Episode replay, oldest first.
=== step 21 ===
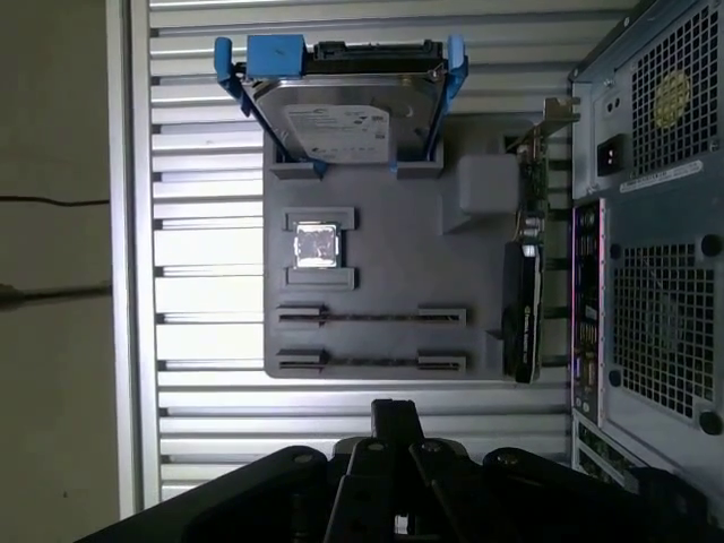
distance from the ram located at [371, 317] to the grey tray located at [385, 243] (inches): 2.3
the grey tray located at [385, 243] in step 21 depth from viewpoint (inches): 14.0
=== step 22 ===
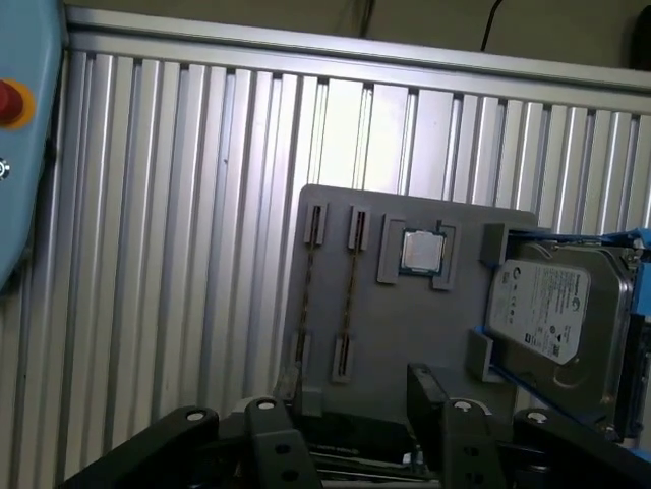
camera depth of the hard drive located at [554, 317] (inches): 9.9
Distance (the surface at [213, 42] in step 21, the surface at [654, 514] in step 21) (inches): 16.1
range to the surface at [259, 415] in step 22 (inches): 3.8
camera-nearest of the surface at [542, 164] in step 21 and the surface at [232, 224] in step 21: surface at [542, 164] in step 21
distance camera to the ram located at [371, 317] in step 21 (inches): 14.0
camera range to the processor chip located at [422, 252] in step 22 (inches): 13.1
